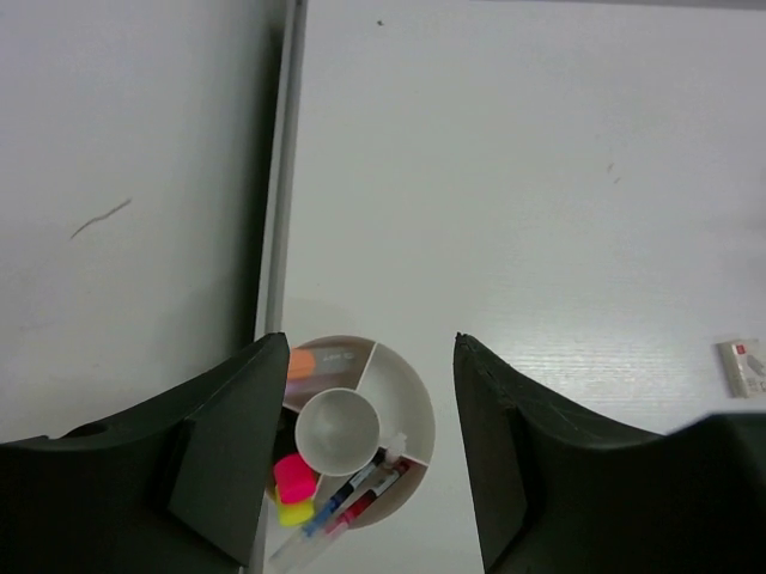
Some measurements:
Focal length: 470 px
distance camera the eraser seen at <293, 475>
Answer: 330 millimetres.
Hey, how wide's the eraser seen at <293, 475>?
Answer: 26 millimetres.
